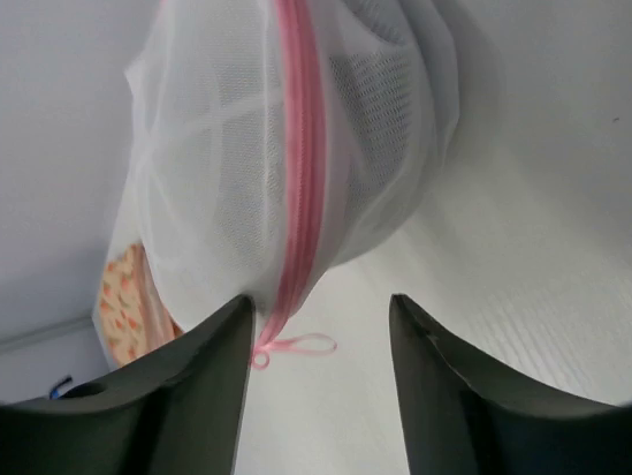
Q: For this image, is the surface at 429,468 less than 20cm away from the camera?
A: yes
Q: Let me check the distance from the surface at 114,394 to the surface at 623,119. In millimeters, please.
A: roughly 174mm
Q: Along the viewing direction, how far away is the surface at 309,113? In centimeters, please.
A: Depth: 11.6cm.
